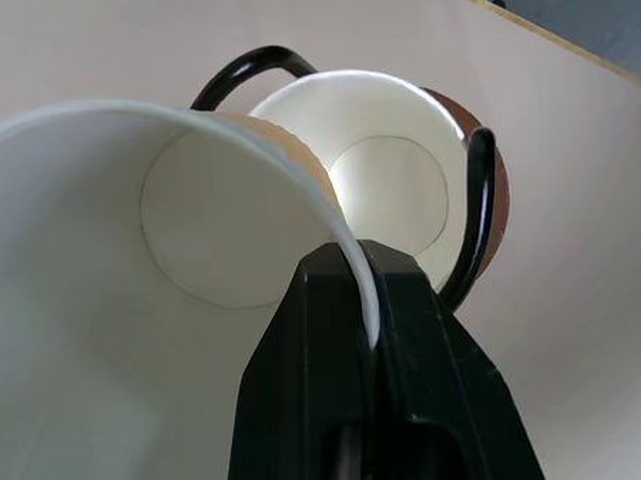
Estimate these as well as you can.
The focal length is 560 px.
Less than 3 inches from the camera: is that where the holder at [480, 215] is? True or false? False.
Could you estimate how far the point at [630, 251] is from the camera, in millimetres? 244 millimetres.
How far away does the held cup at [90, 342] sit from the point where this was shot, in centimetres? 10.9 centimetres.
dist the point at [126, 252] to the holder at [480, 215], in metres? 0.087 metres.
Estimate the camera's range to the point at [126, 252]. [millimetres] 131 millimetres.
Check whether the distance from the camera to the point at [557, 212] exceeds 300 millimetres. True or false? False.
